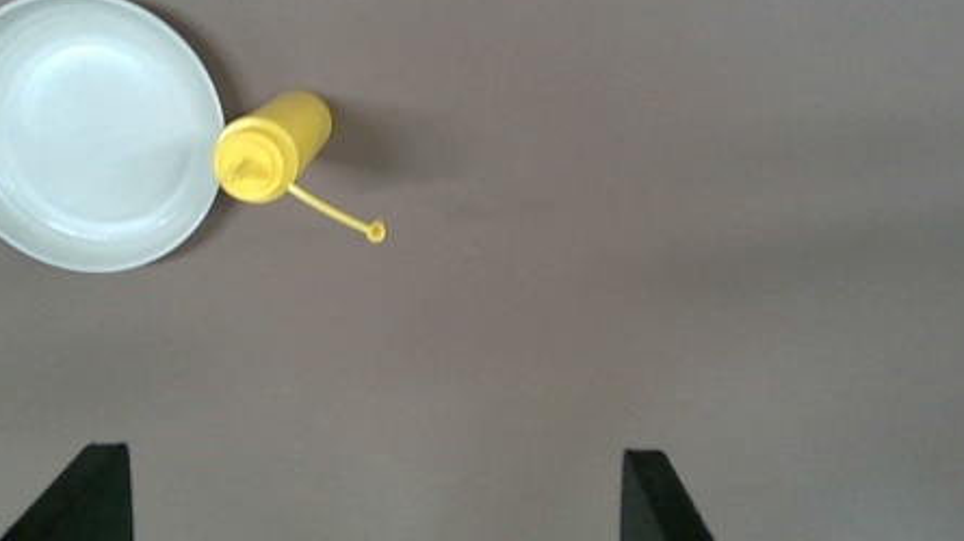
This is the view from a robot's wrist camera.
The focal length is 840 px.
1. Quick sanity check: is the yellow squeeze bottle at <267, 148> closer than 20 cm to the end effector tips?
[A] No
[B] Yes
A
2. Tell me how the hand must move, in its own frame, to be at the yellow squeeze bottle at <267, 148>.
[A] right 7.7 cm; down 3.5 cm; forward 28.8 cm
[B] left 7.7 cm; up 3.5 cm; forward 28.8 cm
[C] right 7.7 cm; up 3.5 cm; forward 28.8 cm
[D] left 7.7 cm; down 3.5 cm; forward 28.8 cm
B
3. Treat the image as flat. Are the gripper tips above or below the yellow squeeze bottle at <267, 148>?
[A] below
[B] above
A
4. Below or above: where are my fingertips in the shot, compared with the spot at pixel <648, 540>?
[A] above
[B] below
A
